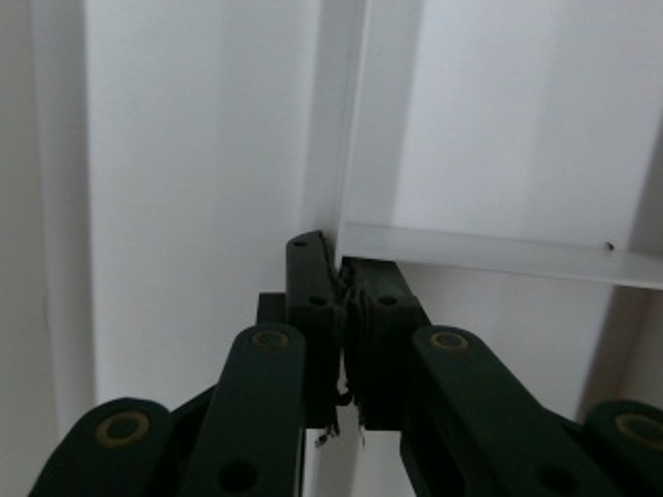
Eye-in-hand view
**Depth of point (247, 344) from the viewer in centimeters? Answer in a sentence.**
The z-distance from the camera to point (247, 344) is 6.8 centimeters.

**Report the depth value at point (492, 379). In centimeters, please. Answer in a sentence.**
The image puts point (492, 379) at a depth of 6.4 centimeters.

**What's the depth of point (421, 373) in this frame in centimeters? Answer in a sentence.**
The image puts point (421, 373) at a depth of 6.8 centimeters.

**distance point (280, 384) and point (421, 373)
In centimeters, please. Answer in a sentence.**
A string stretched from point (280, 384) to point (421, 373) would measure 2.2 centimeters.

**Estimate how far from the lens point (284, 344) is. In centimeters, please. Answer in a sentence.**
Relative to the camera, point (284, 344) sits at a depth of 6.9 centimeters.

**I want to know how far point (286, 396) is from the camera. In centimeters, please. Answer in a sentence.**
Seen from the camera, point (286, 396) lies at a depth of 5.8 centimeters.

